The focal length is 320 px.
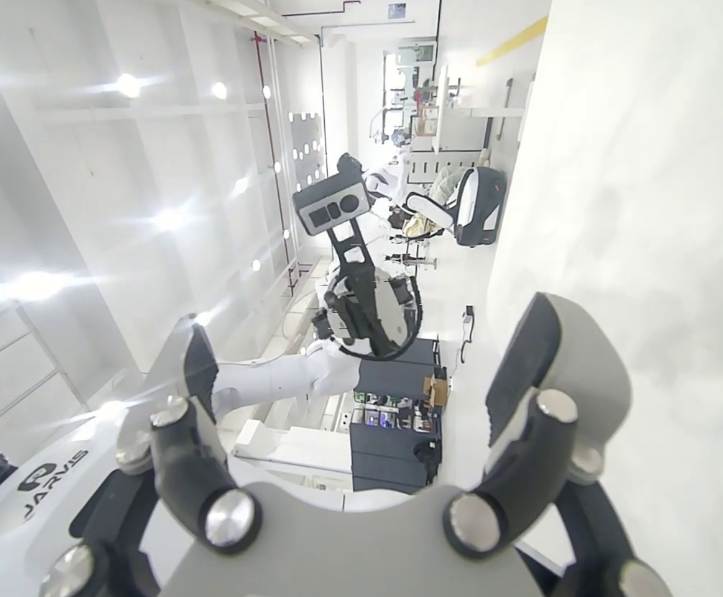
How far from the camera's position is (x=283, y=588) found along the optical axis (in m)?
0.050

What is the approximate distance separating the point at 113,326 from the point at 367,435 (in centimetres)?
400.3

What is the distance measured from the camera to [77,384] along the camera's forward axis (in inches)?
151.62

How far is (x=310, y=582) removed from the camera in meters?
0.051

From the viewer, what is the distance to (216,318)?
5.402 m

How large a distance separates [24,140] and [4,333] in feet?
6.305

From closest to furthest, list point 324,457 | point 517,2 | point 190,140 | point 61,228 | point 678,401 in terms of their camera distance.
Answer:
point 678,401 < point 517,2 < point 61,228 < point 190,140 < point 324,457

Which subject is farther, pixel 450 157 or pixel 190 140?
pixel 190 140

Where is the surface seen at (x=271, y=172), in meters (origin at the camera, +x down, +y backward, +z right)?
(-2.620, -6.525, -1.880)

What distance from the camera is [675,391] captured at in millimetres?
197

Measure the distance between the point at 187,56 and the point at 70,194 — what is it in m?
2.707

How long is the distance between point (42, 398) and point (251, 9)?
6358mm

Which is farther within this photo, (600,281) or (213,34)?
(213,34)

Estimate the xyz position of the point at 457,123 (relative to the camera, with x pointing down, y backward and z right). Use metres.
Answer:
(-1.827, -3.309, 0.994)

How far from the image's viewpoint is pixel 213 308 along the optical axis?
534.0 cm

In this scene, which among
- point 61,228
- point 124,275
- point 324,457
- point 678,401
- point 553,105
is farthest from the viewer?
point 324,457

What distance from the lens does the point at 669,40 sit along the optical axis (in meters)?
0.219

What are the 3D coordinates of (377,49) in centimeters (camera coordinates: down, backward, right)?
(-446.0, -565.1, 28.1)

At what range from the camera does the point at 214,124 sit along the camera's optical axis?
5072mm

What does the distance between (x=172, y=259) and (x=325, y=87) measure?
4317mm

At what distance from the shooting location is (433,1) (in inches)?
206.21

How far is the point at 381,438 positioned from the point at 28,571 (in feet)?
18.016

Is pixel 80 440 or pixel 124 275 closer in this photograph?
pixel 80 440
